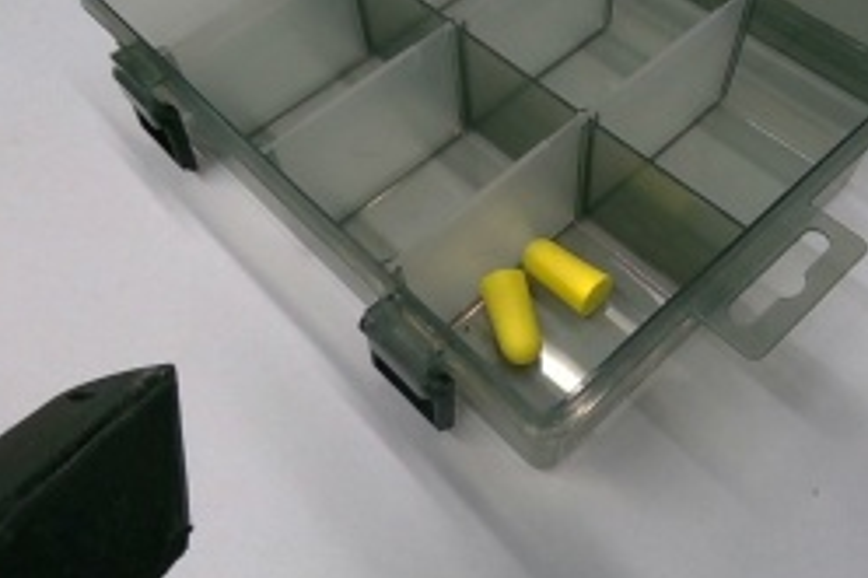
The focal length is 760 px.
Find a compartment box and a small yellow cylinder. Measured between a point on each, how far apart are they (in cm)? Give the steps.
Compartment box: pixel (481, 78), depth ≈ 20.8 cm
Small yellow cylinder: pixel (565, 271), depth ≈ 19.6 cm
Gap in the image plane ≈ 5.8 cm
Depth gap = 20.8 - 19.6 = 1.2 cm
Total distance = √(gap in the image plane² + depth gap²) = √(5.8² + 1.2²) = 5.9 cm
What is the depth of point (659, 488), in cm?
18.1
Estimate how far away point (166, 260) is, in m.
0.223
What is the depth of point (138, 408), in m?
0.077
